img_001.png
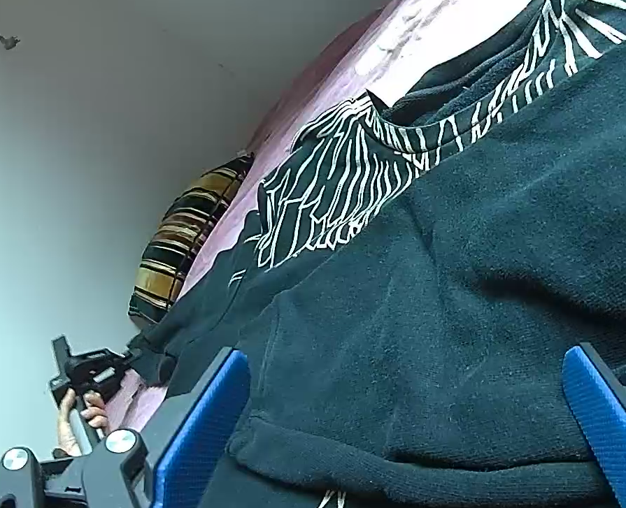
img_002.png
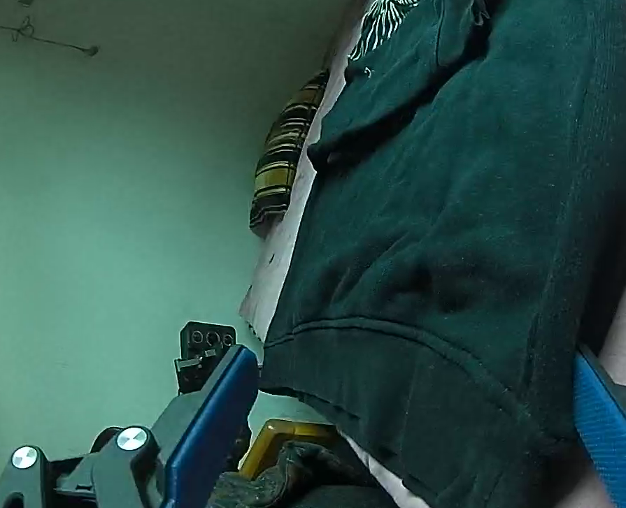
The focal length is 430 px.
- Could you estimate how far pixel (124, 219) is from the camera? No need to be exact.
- 1175 mm
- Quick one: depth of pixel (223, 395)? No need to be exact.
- 100 mm
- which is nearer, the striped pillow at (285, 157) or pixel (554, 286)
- pixel (554, 286)
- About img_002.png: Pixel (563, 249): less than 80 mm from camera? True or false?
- false
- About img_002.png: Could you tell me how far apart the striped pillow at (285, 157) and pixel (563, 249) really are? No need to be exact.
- 989 mm
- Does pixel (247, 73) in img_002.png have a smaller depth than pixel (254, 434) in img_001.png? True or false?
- false
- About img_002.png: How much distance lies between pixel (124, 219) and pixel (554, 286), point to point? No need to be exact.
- 1239 mm
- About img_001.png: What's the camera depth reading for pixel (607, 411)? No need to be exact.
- 73 mm
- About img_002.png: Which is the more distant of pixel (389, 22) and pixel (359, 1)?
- pixel (359, 1)
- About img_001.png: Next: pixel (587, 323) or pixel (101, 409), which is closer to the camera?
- pixel (587, 323)
